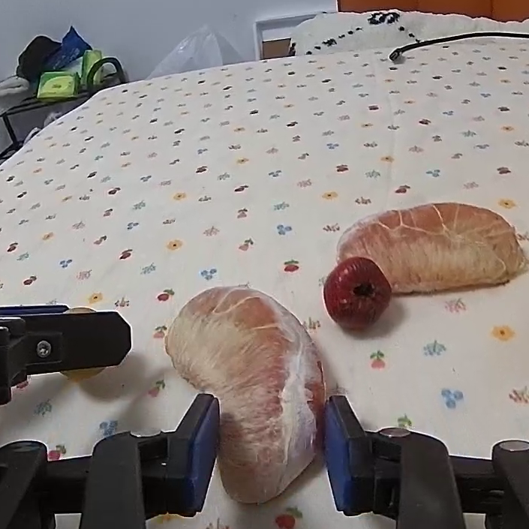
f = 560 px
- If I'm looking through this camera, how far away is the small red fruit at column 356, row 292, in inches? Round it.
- Its depth is about 8 inches.
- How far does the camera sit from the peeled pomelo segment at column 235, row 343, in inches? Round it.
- Approximately 6 inches.
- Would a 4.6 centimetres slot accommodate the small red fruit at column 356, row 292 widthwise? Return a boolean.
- True
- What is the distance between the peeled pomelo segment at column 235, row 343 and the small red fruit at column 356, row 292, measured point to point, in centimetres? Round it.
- About 6 centimetres.
